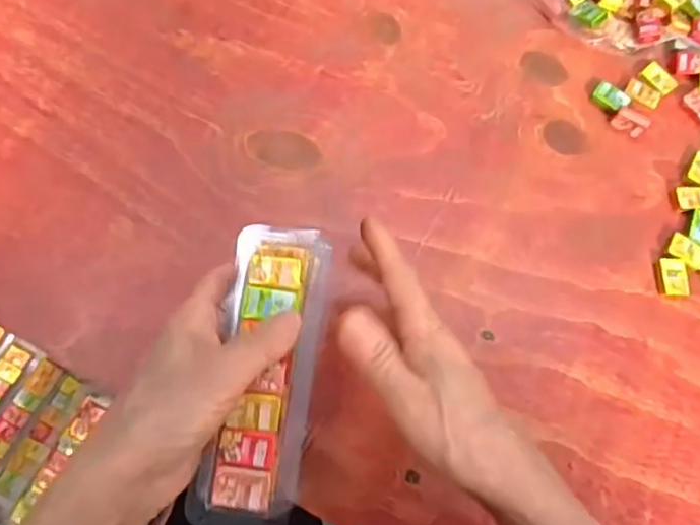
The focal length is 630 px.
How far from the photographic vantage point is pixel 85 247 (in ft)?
1.288

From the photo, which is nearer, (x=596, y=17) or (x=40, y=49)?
(x=40, y=49)

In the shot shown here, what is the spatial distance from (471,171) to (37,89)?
0.310 meters

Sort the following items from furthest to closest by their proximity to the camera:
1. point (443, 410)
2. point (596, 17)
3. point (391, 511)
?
1. point (596, 17)
2. point (391, 511)
3. point (443, 410)

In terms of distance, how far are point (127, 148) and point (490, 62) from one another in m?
0.276

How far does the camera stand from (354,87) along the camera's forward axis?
1.505 ft

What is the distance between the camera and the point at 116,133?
0.419 meters

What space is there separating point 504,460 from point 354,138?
0.831 ft

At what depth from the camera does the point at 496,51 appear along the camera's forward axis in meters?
0.485

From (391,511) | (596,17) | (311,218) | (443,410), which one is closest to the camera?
(443,410)

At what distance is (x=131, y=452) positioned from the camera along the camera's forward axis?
24.6 centimetres

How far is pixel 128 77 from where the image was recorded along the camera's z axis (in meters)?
0.436

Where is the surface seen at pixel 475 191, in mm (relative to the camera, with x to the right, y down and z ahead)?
(88, -50, 444)

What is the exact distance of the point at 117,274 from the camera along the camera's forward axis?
38.8 centimetres

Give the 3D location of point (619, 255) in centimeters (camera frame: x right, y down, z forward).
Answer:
(18.6, -0.5, 44.3)

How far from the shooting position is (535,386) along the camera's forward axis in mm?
404

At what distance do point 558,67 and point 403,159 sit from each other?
14.9cm

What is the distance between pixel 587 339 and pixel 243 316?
239mm

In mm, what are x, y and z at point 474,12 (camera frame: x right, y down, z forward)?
(98, -196, 492)

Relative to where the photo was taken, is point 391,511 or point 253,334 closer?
point 253,334

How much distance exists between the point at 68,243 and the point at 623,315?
367 mm

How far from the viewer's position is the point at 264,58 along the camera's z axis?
0.457 meters

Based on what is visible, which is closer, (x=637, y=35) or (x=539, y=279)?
(x=539, y=279)
